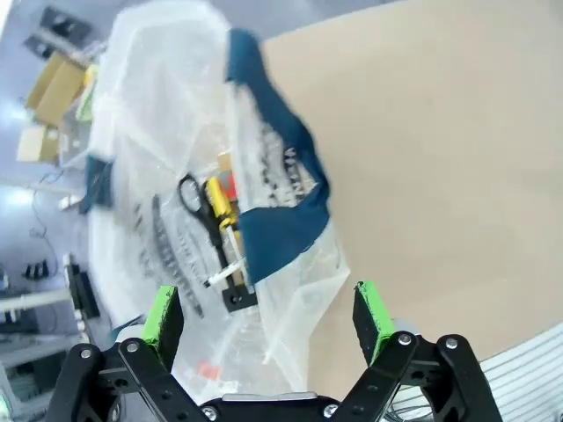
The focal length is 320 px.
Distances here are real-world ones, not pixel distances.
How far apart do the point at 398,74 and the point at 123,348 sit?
0.49 m

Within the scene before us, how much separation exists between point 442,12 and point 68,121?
2125 mm

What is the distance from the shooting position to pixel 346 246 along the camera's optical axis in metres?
0.45

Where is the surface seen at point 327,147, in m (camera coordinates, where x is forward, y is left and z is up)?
(0.456, -0.059, 0.118)

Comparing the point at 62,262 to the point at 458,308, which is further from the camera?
the point at 62,262

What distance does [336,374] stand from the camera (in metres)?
0.44

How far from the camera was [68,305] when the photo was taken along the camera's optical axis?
1.91 m

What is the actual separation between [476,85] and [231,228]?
432 millimetres

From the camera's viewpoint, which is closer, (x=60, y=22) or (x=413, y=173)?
(x=413, y=173)

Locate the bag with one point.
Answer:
(177, 132)

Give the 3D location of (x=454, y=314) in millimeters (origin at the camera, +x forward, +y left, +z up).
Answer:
(405, -241, -126)

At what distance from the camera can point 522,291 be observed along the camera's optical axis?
378 millimetres

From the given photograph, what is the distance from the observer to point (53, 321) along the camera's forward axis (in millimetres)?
1963

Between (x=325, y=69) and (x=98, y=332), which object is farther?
(x=98, y=332)

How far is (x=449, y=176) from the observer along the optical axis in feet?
1.35

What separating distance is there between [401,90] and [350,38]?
4.94 inches

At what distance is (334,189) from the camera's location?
0.45 m

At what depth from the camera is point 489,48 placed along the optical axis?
393 millimetres
